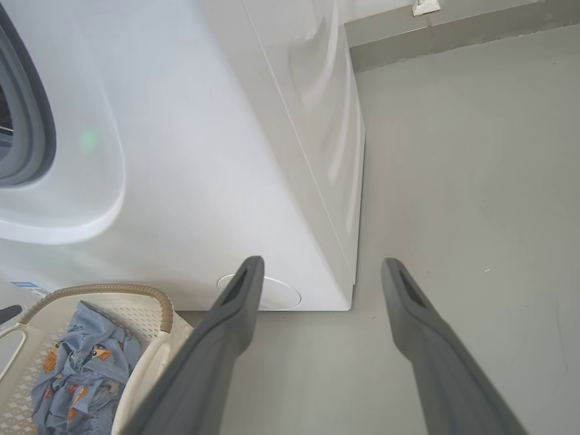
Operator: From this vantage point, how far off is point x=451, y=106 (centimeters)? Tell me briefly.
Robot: Estimated at 58.3 centimeters.
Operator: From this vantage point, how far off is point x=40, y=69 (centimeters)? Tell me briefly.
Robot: Estimated at 20.2 centimeters.
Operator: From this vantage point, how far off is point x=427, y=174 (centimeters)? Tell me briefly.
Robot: Estimated at 50.2 centimeters.
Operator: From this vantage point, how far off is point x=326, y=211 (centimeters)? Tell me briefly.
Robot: Estimated at 31.2 centimeters.
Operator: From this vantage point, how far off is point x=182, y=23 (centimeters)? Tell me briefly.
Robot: Estimated at 15.0 centimeters.
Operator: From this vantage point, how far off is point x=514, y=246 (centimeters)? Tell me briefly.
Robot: Estimated at 37.2 centimeters.
